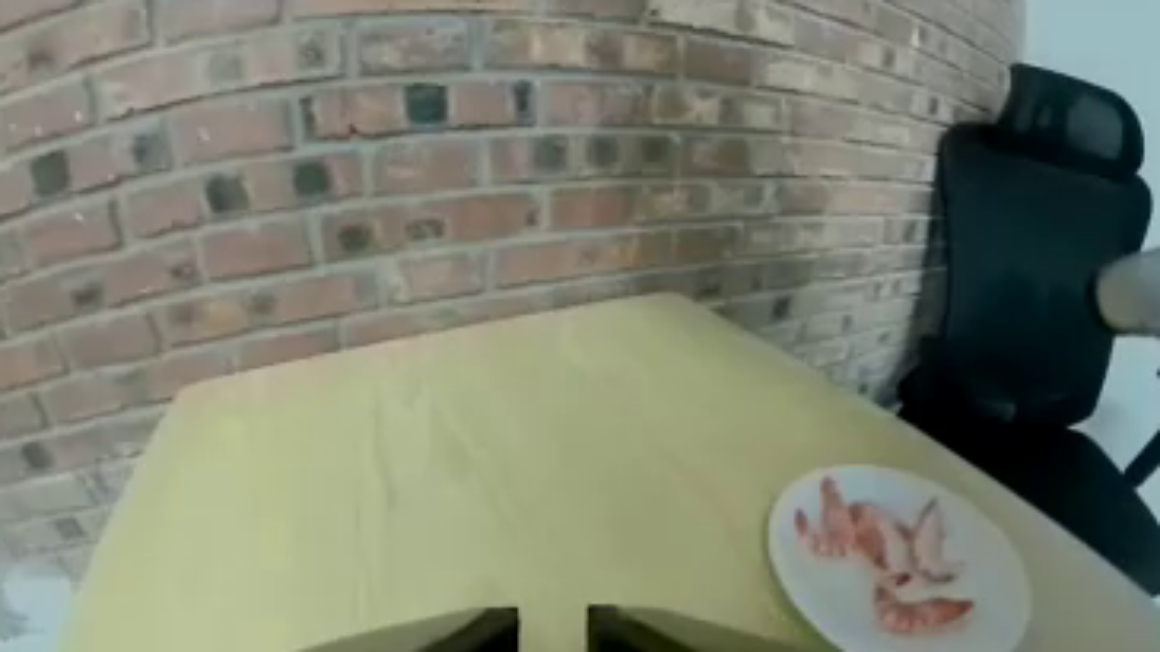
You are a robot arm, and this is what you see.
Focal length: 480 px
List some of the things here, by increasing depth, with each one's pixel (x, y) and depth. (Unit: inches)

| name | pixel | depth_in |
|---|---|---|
| pink shrimp | [897, 615] | 7.7 |
| pink shrimp | [929, 558] | 8.7 |
| pink shrimp | [878, 535] | 9.5 |
| pink shrimp | [834, 539] | 9.6 |

